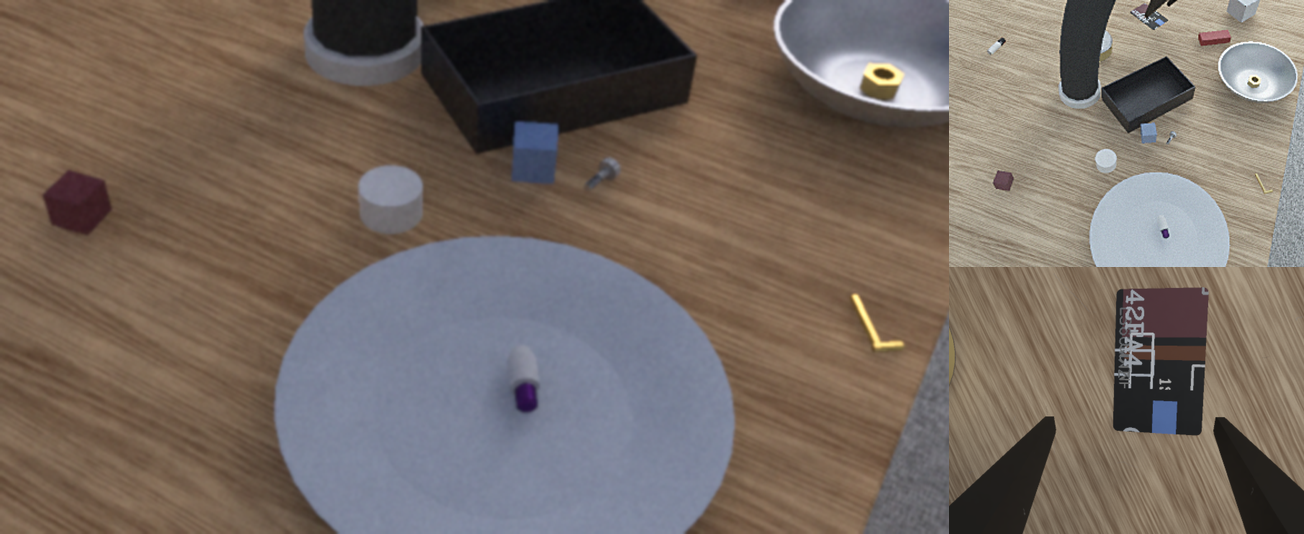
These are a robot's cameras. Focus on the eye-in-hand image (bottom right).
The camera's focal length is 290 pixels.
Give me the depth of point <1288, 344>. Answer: 15.9 centimetres
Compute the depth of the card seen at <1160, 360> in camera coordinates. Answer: 17.1 centimetres
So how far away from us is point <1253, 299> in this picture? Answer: 16.1 centimetres
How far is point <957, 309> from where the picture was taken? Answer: 19.1 centimetres
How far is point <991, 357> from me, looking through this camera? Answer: 19.0 centimetres
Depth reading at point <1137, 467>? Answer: 17.9 centimetres
